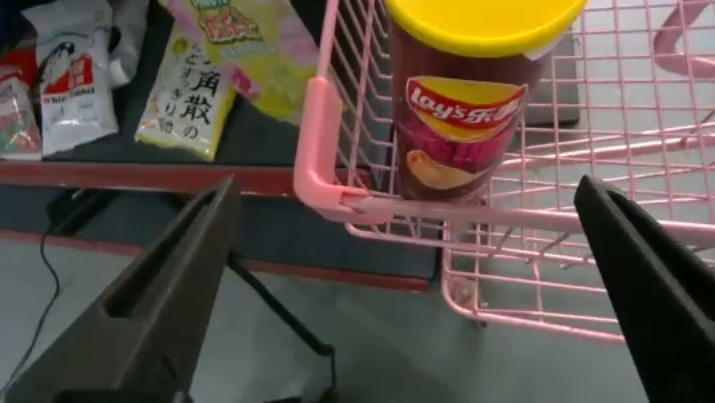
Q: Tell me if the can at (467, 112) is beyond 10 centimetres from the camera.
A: yes
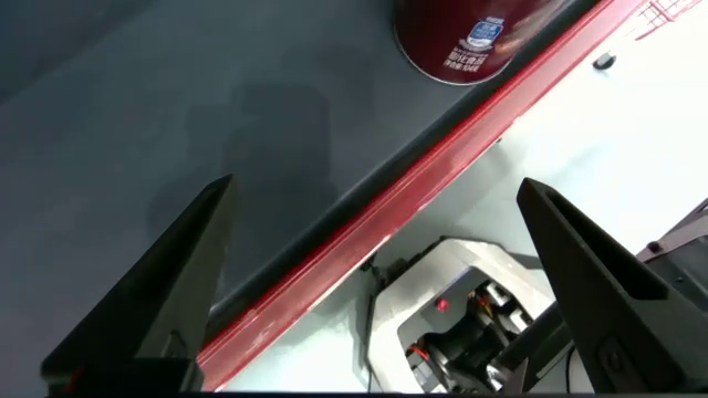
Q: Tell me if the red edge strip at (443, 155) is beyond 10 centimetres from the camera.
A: yes
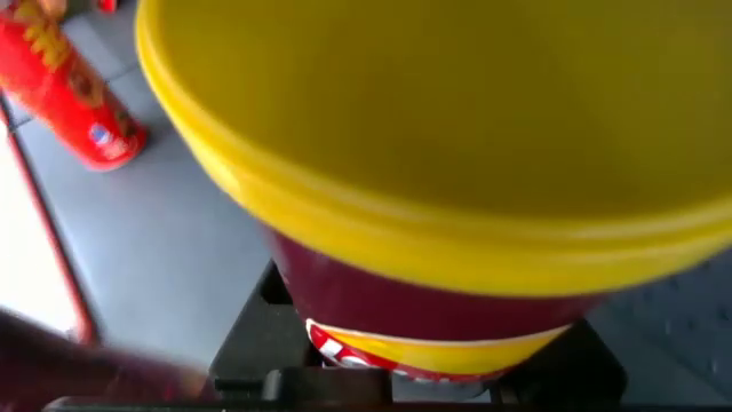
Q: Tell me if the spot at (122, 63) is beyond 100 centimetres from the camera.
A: no
